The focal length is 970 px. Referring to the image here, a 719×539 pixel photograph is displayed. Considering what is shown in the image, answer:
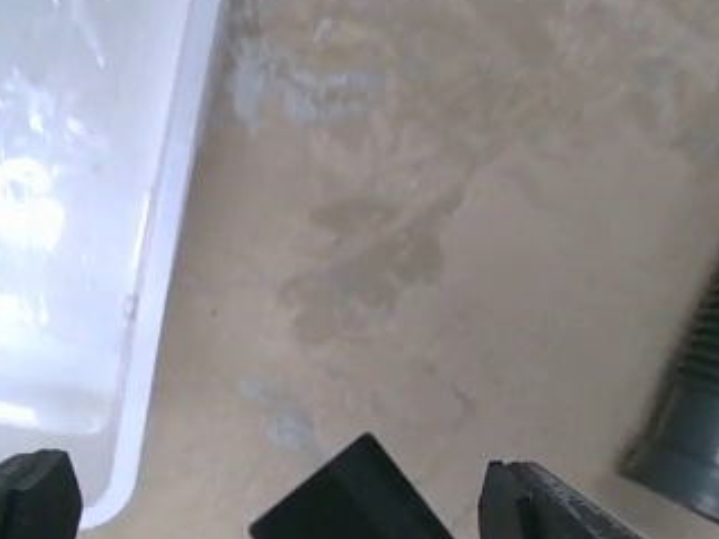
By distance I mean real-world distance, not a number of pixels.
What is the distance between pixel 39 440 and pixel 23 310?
4.1 cm

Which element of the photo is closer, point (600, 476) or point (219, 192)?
point (219, 192)

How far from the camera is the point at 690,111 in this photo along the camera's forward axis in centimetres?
34.9

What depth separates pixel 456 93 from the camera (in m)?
0.330

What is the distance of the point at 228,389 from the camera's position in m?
0.318

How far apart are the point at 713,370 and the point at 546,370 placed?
56mm

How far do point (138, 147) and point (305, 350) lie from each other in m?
0.085

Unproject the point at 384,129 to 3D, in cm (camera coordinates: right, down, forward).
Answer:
(0.8, -4.6, 32.5)

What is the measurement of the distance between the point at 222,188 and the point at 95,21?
64 millimetres

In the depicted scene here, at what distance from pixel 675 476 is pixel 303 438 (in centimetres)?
12.1

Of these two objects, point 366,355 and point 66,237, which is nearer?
point 66,237

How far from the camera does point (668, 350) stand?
0.352 m

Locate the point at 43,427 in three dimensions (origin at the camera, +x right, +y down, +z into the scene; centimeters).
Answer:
(-10.0, 5.0, 30.0)

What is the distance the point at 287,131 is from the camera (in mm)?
318

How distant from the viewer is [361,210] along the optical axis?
325 millimetres

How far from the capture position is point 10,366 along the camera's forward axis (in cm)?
29.9

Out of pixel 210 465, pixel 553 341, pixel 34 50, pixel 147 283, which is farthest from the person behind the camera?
pixel 553 341

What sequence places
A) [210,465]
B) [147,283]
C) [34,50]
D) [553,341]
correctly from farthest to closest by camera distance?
[553,341]
[210,465]
[34,50]
[147,283]

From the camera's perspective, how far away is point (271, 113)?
31.7 cm

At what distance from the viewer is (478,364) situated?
0.336m

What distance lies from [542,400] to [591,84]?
4.36 inches

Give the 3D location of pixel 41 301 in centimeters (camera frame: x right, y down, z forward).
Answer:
(-10.0, 1.0, 30.0)

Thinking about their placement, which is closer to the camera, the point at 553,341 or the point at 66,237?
the point at 66,237
